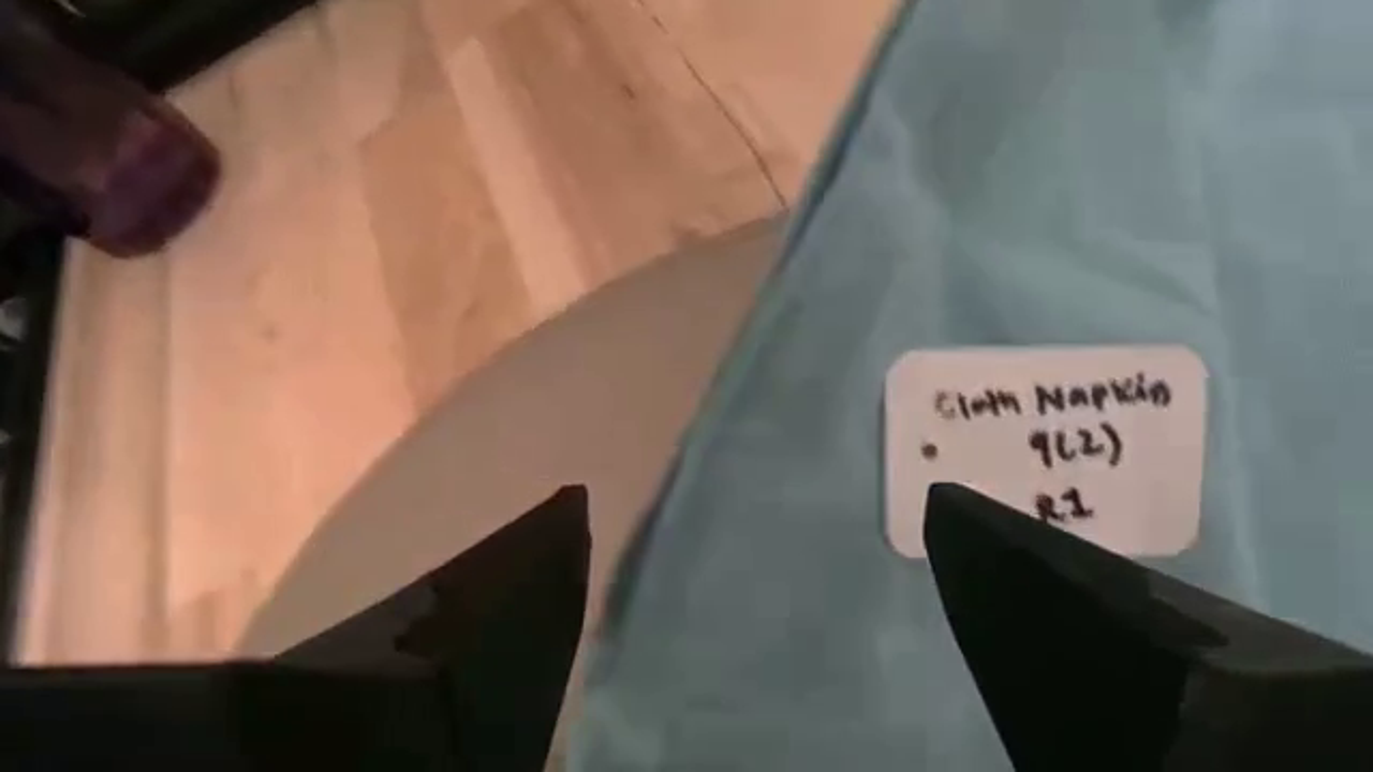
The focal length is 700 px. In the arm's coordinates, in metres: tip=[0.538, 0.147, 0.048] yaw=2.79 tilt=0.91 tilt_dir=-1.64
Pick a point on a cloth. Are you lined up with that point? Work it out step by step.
Cloth: at (1095, 181)
Going straight down, the gripper lands at: (815, 577)
Error right in the picture ≈ 0.075 m
Error up in the picture ≈ 0.088 m
Picture right, in the arm's axes = (cos(yaw), sin(yaw)) = (cos(2.79), sin(2.79)) = (-0.939, 0.344)
Picture up, in the arm's axes = (-sin(yaw), cos(yaw)) = (-0.344, -0.939)
Move = error right · picture right + error up · picture up = 0.075 · (-0.939, 0.344) + 0.088 · (-0.344, -0.939) = (-0.101, -0.057) m
New position = tip + move = (0.538, 0.147) + (-0.101, -0.057) = (0.437, 0.090) m
Length of the move = √((-0.101)² + (-0.057)²) = 0.116 m
Lined up (within 0.02 m)? 0.116 ≥ 0.02, so no
